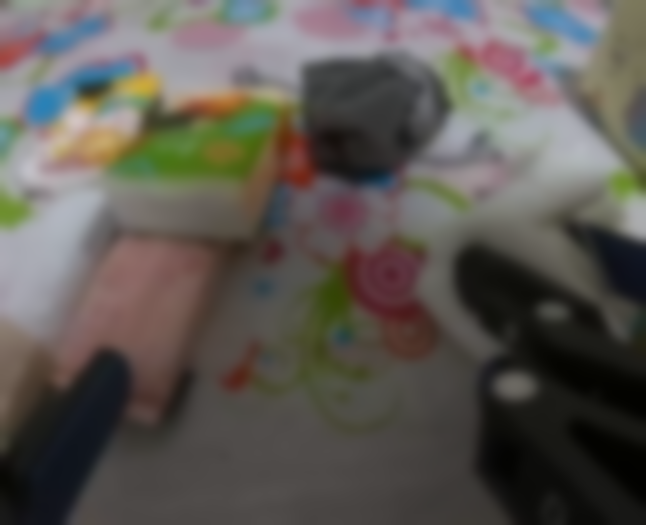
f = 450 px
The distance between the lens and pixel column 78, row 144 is 0.16 m.
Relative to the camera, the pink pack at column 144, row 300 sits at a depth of 0.13 m.
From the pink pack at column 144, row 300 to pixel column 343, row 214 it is 0.08 m.
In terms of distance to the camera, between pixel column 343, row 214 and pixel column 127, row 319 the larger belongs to pixel column 343, row 214.
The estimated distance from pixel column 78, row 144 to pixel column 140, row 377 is 0.10 m.
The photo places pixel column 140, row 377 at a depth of 0.12 m.
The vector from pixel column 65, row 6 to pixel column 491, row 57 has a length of 0.39 m.
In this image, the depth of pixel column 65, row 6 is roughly 0.33 m.
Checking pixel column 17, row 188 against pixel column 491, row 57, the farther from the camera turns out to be pixel column 491, row 57.
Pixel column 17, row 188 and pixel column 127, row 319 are 0.11 m apart.
